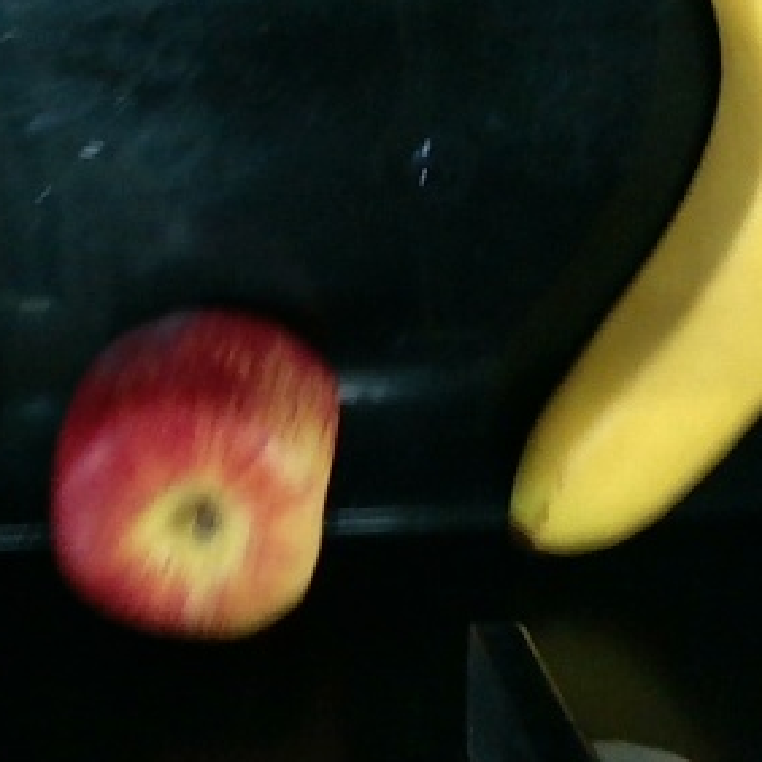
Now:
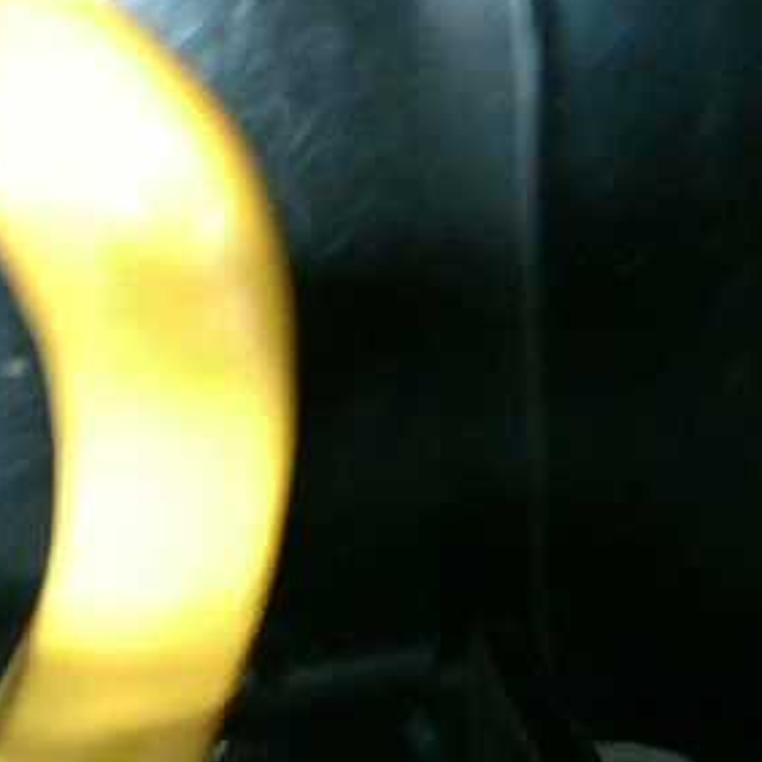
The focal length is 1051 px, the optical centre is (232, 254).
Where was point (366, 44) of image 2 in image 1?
out of view
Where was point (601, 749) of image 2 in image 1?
on the gripper
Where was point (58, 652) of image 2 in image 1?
[748, 258]
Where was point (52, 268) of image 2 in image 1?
out of view
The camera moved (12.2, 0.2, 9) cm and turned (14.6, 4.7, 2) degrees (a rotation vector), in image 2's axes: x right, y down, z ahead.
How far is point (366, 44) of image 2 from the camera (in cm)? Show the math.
Match in image 1: out of view, so can't triangulate
Depth by eye ≈ 17.4 cm
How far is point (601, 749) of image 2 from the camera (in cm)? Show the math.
Match in image 1: it moves with the camera, so can't triangulate
Depth by eye ≈ 11.7 cm
